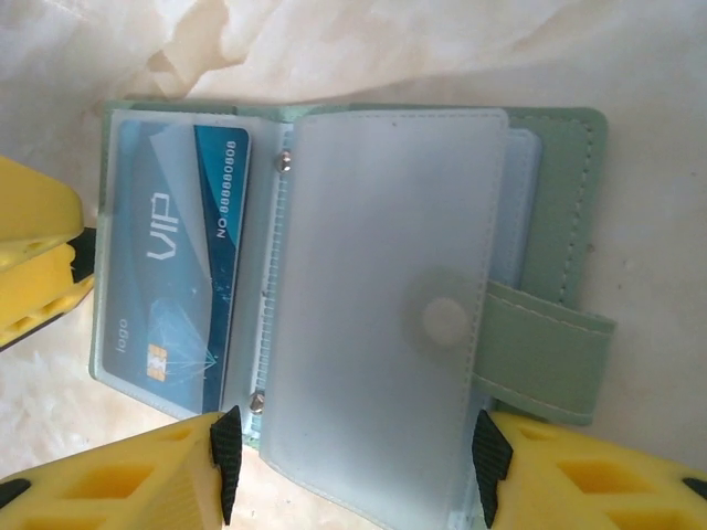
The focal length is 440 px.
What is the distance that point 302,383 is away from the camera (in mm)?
109

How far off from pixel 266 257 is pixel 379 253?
40 millimetres

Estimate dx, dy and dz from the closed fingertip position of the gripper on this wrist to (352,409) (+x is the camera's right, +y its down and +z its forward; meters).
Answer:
(-0.001, -0.003, 0.008)

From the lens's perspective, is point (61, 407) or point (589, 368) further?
point (61, 407)

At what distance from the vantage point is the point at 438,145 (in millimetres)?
89

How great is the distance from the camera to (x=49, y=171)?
18.6cm

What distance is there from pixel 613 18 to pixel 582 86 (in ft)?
0.04

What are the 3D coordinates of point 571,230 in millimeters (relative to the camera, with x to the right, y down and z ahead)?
(45, -8, 89)

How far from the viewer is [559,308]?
82 mm

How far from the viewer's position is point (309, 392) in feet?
0.35

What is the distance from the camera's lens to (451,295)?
0.291ft

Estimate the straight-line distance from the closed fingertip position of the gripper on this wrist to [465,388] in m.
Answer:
0.03

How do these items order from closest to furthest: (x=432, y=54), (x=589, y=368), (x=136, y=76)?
(x=589, y=368)
(x=432, y=54)
(x=136, y=76)

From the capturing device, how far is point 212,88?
138 millimetres

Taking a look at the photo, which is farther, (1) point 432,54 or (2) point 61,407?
(2) point 61,407

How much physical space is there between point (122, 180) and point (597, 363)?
141 millimetres

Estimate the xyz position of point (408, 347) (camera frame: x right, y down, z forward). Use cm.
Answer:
(1.2, 1.7, 9.4)

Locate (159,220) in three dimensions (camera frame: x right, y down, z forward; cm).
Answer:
(-5.9, -1.5, 13.2)

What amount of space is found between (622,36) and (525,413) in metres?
0.08

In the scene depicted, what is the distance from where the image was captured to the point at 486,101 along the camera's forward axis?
0.324 feet

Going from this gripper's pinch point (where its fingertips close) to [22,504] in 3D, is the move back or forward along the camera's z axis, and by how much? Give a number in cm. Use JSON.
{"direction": "back", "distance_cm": 3.5}

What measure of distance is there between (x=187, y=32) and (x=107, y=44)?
44 millimetres

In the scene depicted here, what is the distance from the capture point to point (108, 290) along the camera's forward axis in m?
0.14

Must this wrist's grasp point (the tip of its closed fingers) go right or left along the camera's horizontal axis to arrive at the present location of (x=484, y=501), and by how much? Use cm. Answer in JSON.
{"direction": "right", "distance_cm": 2.6}

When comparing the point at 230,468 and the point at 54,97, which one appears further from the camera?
the point at 54,97

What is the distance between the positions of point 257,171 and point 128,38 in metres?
0.09

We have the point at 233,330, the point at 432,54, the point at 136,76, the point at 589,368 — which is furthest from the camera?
the point at 136,76
